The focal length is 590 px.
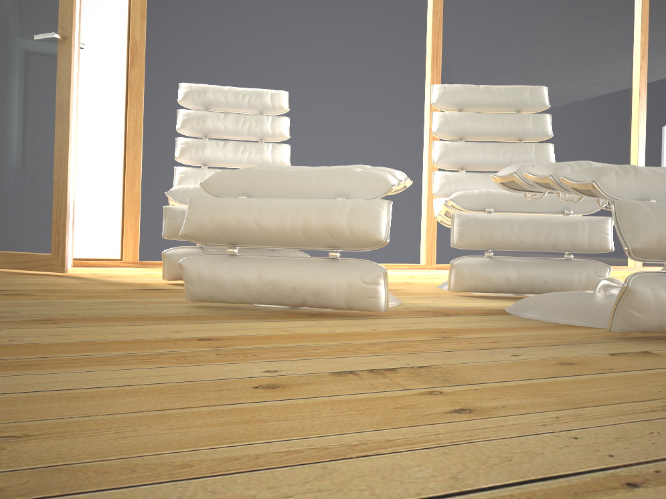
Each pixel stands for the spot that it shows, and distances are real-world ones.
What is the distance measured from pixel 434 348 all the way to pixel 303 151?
2634 mm

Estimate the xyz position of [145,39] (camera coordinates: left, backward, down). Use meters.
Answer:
(1.03, -3.22, -1.15)

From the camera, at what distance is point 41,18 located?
2555mm

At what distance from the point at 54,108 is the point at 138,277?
81 centimetres

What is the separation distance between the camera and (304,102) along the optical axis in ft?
11.8

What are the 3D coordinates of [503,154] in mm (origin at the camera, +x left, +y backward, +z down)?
(-784, -2722, -440)

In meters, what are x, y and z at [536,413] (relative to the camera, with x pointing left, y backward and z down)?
(-0.24, -0.71, 0.19)

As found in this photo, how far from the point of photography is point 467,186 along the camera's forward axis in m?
2.67

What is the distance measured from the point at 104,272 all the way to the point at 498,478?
8.53 ft

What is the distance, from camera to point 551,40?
4.28 m

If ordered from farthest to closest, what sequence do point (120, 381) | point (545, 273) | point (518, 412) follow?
point (545, 273) > point (120, 381) > point (518, 412)

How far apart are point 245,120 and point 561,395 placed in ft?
8.08

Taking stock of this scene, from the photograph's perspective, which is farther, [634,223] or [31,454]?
[634,223]

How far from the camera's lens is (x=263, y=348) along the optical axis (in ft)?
3.49

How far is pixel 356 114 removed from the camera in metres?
3.72

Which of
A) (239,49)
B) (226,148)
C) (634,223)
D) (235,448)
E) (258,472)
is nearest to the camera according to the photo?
(258,472)

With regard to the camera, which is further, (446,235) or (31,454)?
(446,235)

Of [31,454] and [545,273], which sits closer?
[31,454]

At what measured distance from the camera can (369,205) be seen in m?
1.49

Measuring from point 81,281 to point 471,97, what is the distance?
1.92m

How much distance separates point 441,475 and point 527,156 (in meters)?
2.42

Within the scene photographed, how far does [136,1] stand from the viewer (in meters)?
3.19

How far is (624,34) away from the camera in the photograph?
4544mm
